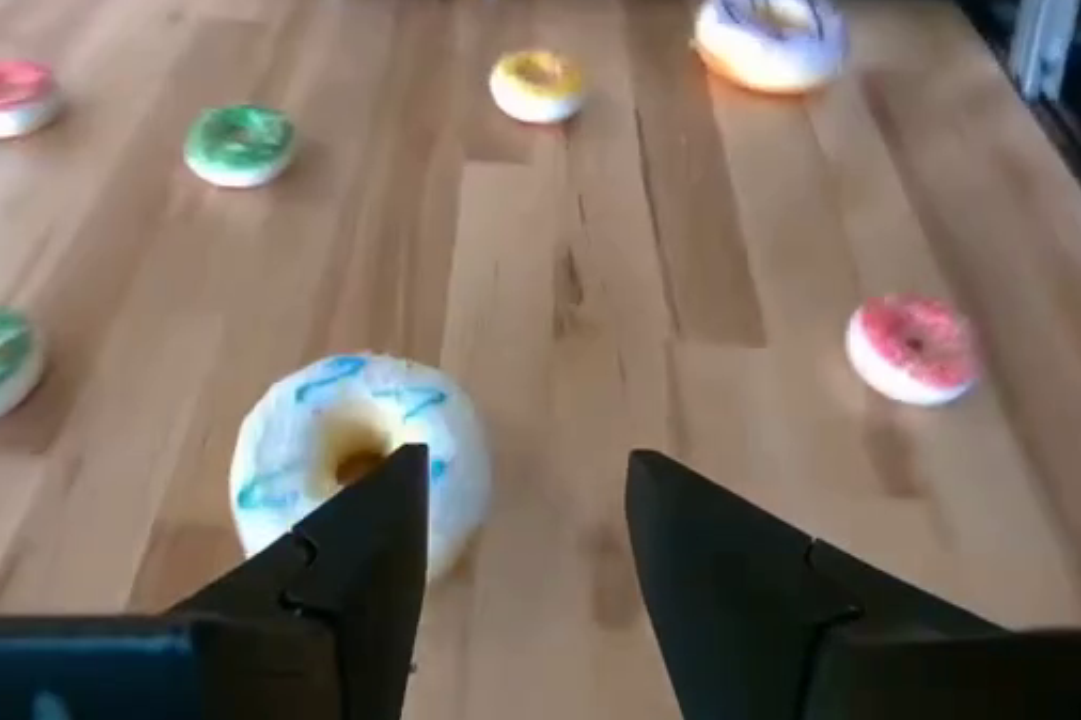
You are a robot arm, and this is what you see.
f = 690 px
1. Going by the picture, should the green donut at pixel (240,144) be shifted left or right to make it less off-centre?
right
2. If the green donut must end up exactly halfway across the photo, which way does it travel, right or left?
right
